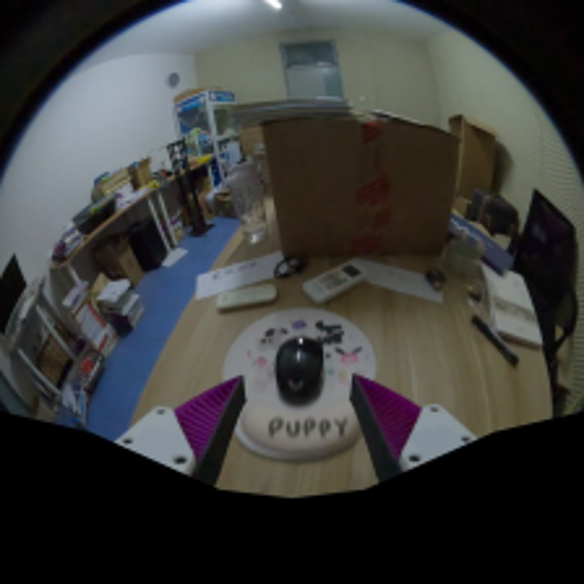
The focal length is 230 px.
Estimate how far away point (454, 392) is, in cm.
24.8
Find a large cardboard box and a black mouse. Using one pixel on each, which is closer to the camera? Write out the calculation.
Large cardboard box: at (340, 186), depth ≈ 40.7 cm
Black mouse: at (298, 361), depth ≈ 28.7 cm
Compare the depths: 28.7 < 40.7
Answer: black mouse
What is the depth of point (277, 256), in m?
0.556
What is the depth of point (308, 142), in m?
0.350
